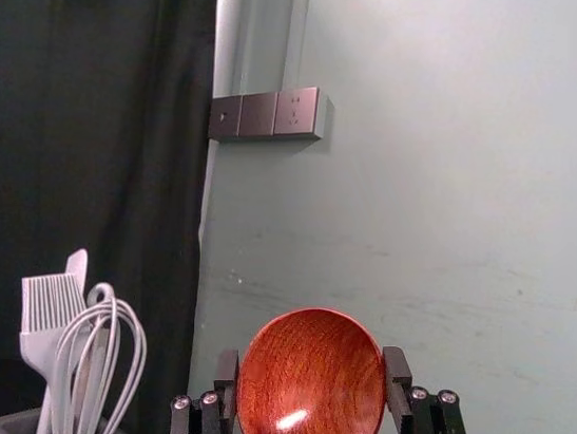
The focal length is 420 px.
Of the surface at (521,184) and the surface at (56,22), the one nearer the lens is the surface at (521,184).
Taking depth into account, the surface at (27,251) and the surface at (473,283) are 73.4cm apart.
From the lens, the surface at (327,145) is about 76.3cm away.
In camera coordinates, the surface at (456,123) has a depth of 64.6cm.
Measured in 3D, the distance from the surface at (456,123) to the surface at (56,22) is 68.8cm.
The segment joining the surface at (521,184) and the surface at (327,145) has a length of 32.3cm.
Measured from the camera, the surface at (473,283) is 61.3cm away.
